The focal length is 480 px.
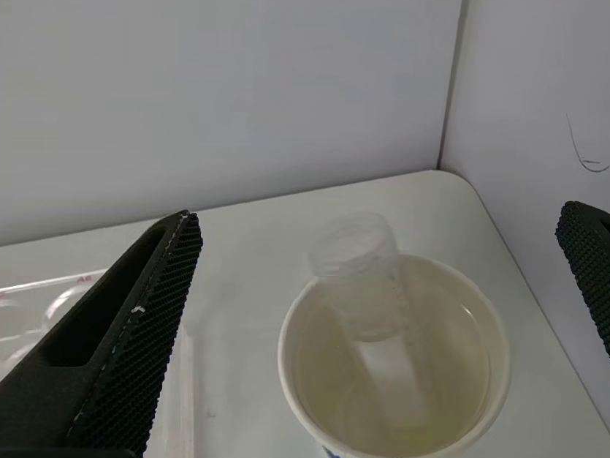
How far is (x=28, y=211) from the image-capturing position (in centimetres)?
33.0

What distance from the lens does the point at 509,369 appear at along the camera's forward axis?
0.146 metres

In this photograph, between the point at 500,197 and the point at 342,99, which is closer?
the point at 500,197

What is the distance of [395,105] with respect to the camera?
317mm

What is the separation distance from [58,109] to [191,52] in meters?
0.083

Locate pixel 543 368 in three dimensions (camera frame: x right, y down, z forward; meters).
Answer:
(0.125, 0.073, 0.238)

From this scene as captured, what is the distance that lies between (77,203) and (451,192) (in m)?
0.255

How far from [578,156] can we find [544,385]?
11.6cm

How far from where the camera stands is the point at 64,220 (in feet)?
1.117

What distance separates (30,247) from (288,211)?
17.4 centimetres

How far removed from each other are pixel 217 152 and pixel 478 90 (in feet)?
0.557

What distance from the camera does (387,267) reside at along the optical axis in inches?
7.20

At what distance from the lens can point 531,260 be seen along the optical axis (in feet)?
0.853

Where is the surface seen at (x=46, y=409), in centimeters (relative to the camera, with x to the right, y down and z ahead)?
(-3.7, 2.6, 7.1)

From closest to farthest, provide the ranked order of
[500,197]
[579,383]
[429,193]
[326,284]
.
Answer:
[326,284] < [579,383] < [500,197] < [429,193]

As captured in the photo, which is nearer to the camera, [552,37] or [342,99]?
[552,37]

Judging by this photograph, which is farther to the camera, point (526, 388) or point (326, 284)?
point (526, 388)

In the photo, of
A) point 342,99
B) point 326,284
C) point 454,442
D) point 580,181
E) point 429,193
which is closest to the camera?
point 454,442

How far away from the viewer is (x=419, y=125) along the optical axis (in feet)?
1.088

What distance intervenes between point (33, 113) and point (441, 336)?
25.2 cm

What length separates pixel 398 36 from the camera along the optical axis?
0.281m

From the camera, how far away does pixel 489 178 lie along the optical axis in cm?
29.2

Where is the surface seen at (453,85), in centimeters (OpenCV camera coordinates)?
(10.0, -9.7, 31.5)
